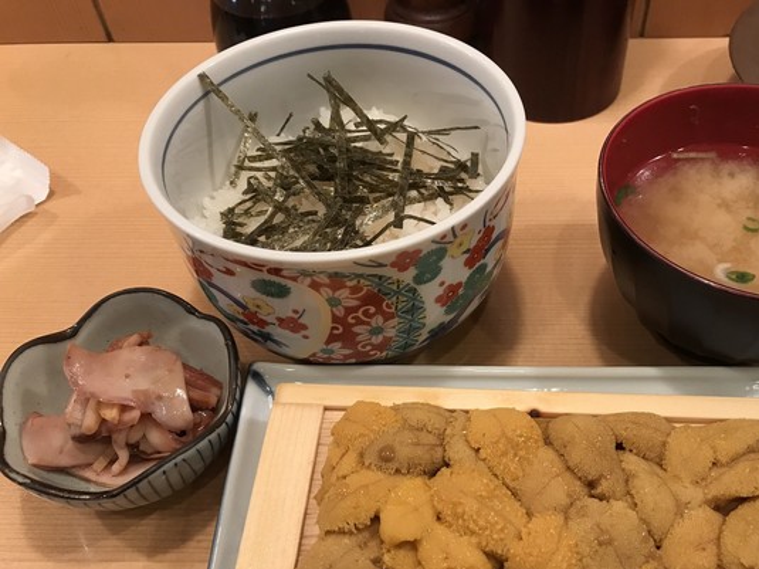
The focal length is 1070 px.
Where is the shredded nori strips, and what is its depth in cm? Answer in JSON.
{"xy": [338, 178], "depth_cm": 37.9}
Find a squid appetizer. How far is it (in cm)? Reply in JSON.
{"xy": [121, 412], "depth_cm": 34.1}
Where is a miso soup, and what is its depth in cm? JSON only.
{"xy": [755, 223], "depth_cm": 38.1}
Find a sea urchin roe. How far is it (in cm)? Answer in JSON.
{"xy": [561, 559], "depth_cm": 29.5}
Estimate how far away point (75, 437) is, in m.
0.34
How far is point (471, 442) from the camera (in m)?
0.32
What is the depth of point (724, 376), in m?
0.35
